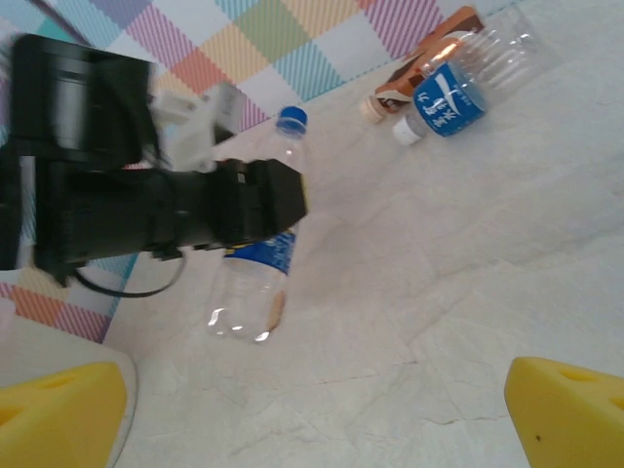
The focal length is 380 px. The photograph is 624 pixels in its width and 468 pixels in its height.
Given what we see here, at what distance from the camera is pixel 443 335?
0.33m

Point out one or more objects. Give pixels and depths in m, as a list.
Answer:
- held bottle (259, 256): 0.309 m

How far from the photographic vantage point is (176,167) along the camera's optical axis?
0.960ft

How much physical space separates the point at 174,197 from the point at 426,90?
0.28m

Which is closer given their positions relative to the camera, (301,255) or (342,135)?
(301,255)

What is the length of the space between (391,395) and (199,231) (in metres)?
0.21

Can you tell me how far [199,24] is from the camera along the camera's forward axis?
0.58 m

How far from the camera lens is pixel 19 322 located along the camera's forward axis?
495 mm

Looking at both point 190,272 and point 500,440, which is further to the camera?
point 190,272

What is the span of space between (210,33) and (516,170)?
49.4 cm

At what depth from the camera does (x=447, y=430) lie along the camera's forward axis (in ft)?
0.95

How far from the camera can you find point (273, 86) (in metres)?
0.66

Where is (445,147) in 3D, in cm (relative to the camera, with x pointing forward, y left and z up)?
(41.9, -15.1, 9.6)

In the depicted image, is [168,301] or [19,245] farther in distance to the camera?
[168,301]

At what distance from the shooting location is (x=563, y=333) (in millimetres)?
272

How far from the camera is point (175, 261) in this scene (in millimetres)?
683

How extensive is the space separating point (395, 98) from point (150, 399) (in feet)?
1.72

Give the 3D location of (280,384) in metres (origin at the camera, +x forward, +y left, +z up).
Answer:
(0.410, 0.029, -0.160)
